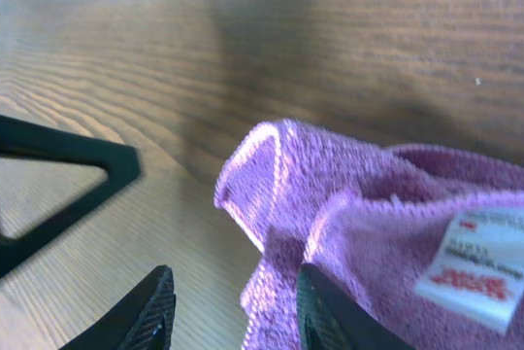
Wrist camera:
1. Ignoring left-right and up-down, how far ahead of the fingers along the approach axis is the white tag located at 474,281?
1.0 centimetres
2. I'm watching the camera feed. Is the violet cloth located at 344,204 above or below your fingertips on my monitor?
Above
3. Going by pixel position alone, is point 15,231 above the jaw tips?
Yep
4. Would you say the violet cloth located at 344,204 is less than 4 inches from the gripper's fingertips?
Yep
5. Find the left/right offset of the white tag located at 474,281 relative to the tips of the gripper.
8.3 centimetres right
